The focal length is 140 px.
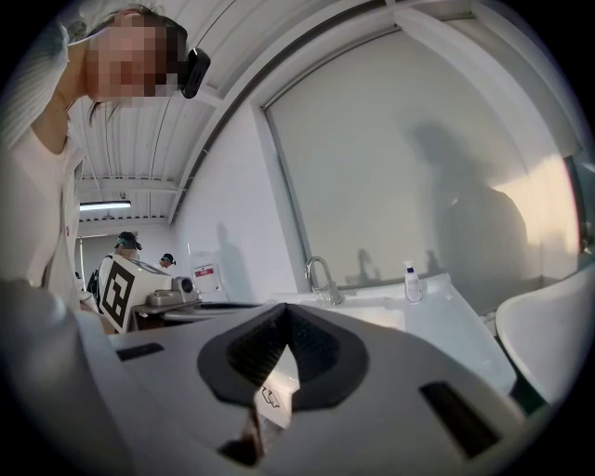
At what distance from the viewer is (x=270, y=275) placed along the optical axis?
36.81 inches

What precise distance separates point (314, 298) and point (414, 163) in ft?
2.811

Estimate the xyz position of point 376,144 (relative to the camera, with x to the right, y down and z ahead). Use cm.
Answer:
(43.6, -50.1, 61.3)

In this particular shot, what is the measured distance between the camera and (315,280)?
0.888 meters

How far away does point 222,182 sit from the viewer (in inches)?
48.70

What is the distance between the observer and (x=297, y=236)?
920 mm

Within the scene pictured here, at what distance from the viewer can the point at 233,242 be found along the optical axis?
3.854 feet

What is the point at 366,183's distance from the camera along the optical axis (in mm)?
669

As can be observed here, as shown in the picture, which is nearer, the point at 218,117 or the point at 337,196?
the point at 337,196

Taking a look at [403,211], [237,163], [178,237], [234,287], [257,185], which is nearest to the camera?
[403,211]

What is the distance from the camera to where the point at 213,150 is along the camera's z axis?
1370mm

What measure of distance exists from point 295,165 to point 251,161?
1.112 feet

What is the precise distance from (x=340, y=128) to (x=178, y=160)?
214.3 centimetres

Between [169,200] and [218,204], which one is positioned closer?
[218,204]

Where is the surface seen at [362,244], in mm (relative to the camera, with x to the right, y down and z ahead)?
(359, 33, 709)

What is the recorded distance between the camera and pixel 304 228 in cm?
91.1

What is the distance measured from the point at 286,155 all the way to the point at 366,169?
58.4 cm
